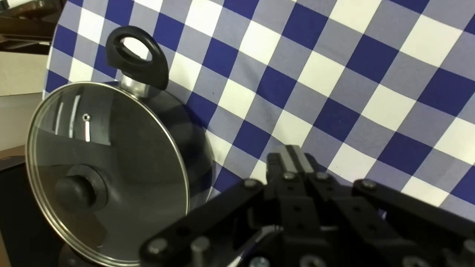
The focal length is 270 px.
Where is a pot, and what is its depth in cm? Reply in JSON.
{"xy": [119, 160], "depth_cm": 33.3}
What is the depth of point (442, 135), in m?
0.32
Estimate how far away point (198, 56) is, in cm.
39.5
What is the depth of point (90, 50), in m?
0.46
